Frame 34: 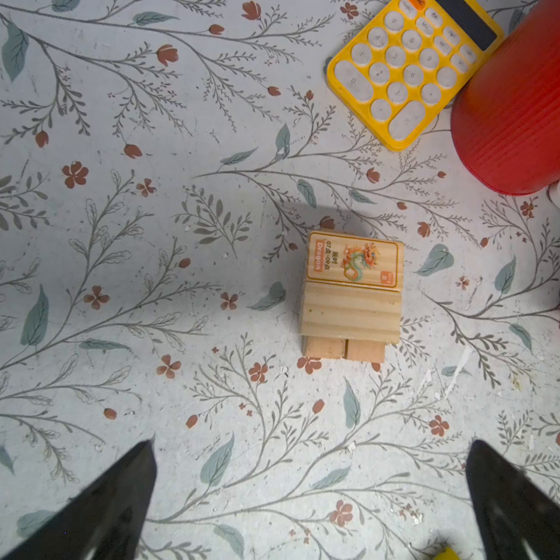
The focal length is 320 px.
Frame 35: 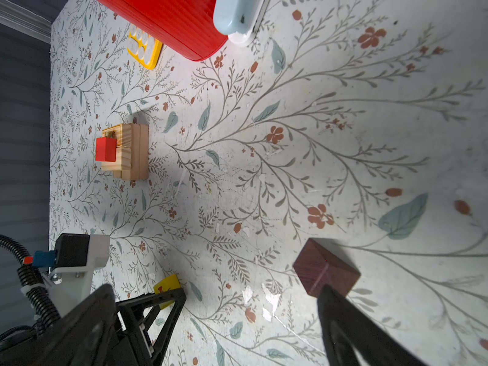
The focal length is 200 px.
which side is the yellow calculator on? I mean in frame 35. left
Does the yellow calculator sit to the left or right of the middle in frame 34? right
